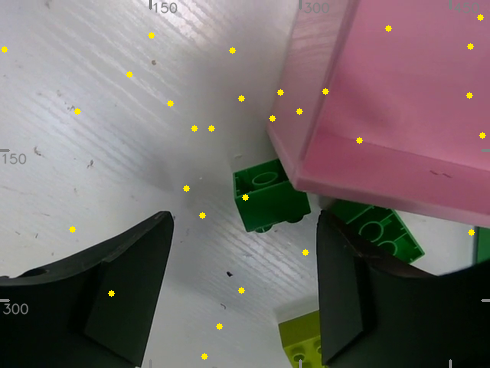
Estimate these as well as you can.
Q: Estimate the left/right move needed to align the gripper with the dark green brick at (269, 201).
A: Right: 17 mm
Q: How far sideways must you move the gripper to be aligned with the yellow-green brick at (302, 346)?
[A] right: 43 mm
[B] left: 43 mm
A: A
